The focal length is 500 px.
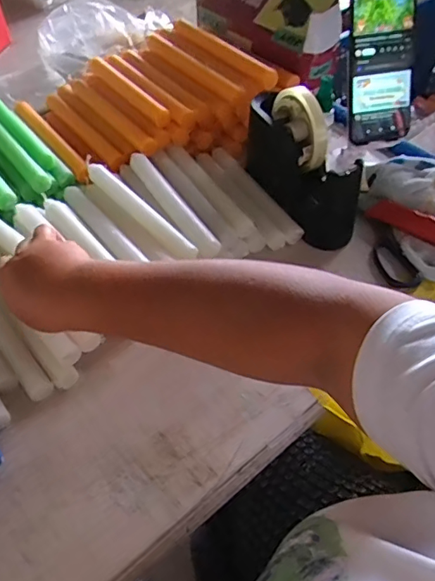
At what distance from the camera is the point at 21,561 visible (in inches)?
14.75

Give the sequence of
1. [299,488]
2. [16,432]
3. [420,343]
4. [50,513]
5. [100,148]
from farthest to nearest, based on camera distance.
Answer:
[100,148] → [299,488] → [16,432] → [50,513] → [420,343]

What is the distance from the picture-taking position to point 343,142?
669 millimetres

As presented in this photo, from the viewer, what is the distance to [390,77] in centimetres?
57.9

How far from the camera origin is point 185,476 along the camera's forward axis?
41.6 cm

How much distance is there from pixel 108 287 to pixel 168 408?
15.2 centimetres

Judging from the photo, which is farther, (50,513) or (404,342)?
(50,513)

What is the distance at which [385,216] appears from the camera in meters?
0.61

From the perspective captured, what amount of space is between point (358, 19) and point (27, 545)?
609mm

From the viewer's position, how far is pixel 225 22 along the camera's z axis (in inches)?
29.60

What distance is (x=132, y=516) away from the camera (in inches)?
15.59

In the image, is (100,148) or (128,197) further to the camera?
(100,148)

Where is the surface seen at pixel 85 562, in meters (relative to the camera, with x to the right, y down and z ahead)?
(-0.102, 0.209, 0.375)

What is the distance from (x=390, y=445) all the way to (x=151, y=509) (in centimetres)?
20.8

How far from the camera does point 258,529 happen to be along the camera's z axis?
1.887 feet

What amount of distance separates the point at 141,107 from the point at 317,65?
0.24 metres

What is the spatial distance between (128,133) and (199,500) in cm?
46.3

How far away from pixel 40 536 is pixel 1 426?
102 millimetres

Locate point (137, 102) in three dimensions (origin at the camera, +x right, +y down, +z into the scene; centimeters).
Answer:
(-10.7, -24.8, 66.1)

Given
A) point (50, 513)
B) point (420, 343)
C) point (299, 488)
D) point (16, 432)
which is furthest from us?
point (299, 488)

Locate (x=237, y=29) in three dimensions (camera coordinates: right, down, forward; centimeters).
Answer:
(3.0, -38.4, 74.2)

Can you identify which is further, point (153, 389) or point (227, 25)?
point (227, 25)

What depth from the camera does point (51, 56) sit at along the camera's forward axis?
838 millimetres
